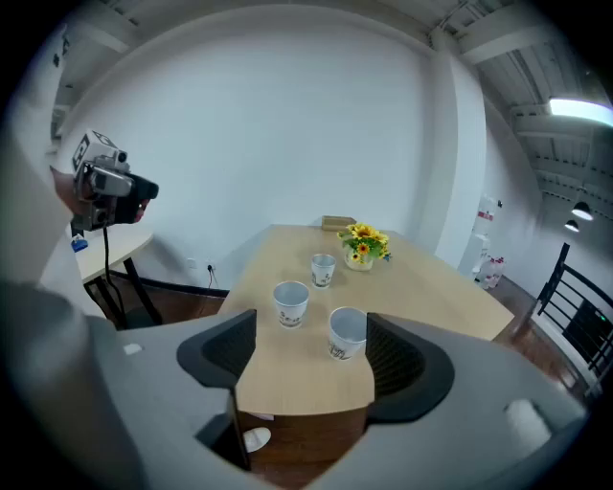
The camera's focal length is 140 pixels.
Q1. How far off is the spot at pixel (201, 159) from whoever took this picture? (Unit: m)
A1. 0.813 metres or so.

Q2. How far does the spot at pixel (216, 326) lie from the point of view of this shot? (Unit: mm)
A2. About 58 millimetres from the camera.

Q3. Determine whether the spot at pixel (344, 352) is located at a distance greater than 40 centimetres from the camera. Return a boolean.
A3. false

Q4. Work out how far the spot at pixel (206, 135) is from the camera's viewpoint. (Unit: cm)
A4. The camera is 75.2 centimetres from the spot at pixel (206, 135).

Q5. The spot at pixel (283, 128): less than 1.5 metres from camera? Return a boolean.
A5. true

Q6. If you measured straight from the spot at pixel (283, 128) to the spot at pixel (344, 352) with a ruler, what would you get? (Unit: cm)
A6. Somewhere around 112.1 centimetres.

